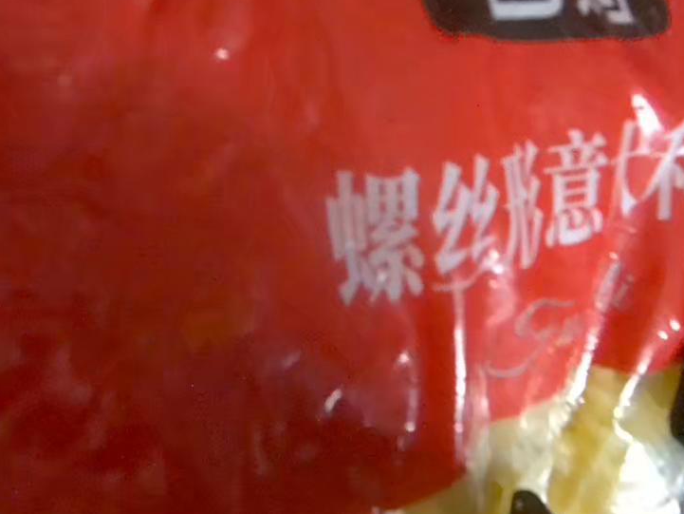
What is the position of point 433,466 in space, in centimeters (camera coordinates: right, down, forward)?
(1.2, 2.4, 8.7)

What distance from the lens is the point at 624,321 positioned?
0.363 feet

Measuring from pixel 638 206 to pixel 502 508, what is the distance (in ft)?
0.16

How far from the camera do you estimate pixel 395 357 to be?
0.08m

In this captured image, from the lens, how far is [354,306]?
74mm

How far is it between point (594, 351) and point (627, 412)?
0.02 m

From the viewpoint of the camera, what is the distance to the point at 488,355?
3.50 inches

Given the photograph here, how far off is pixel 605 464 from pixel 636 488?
1.1cm

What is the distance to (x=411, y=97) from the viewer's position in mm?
72

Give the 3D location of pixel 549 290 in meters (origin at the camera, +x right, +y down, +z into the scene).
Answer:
(0.030, 0.004, 0.094)

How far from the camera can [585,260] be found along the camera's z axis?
0.10 metres

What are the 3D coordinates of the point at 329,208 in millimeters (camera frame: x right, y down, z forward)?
(-1, -5, 69)

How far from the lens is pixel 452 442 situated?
3.45 inches

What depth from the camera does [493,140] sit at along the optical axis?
8.0 cm

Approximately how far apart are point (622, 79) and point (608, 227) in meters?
0.02

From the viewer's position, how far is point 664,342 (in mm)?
118
